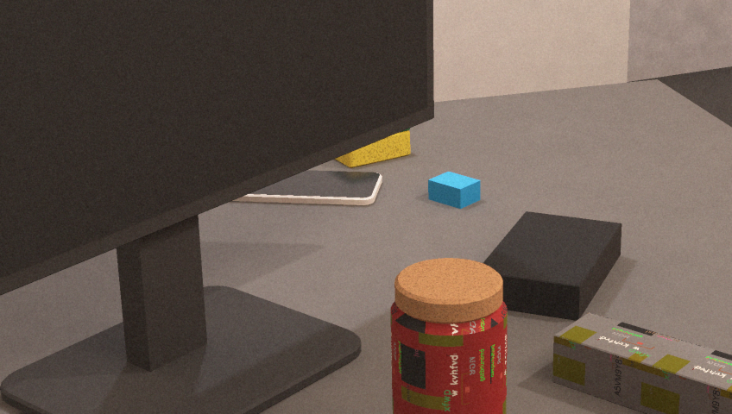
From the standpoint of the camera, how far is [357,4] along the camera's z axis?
111.0cm

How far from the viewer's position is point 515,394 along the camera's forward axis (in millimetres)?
1020

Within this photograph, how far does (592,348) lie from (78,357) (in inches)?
14.34

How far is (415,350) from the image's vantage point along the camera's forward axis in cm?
84.5

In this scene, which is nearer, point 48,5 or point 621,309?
point 48,5

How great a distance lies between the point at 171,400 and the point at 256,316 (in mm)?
136

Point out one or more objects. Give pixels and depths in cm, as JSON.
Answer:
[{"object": "phone", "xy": [320, 189], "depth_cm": 137.4}, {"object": "block", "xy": [454, 190], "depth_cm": 134.0}]

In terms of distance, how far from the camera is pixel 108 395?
1.01 m

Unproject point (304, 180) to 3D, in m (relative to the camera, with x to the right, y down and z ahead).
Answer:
(-0.058, -0.025, 1.396)

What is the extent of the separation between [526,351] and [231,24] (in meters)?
0.32

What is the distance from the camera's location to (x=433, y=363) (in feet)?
2.76

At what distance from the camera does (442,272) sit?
867mm

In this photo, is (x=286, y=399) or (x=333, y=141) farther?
(x=333, y=141)

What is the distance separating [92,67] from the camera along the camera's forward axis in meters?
0.93

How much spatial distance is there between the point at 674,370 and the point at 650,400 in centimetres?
3.0

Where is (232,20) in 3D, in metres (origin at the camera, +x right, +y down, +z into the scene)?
(-0.091, -0.127, 1.013)

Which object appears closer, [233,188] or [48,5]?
[48,5]

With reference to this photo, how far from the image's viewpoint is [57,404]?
1.00 m
